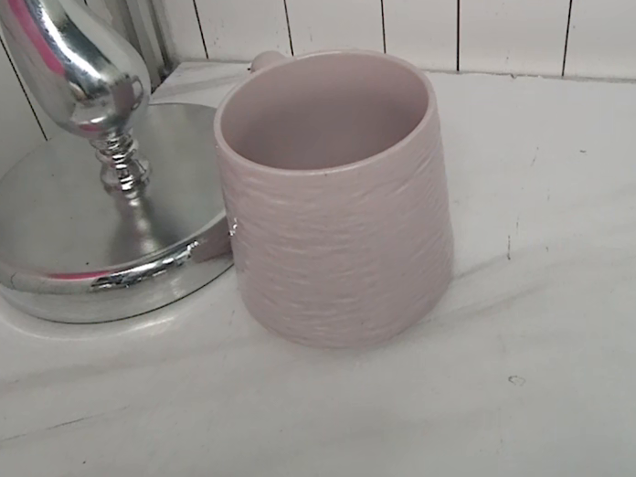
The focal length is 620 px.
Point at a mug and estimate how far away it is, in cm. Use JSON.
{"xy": [373, 188], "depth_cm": 21.8}
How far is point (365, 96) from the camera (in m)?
0.275
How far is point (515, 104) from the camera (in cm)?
38.2
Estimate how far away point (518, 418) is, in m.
0.224
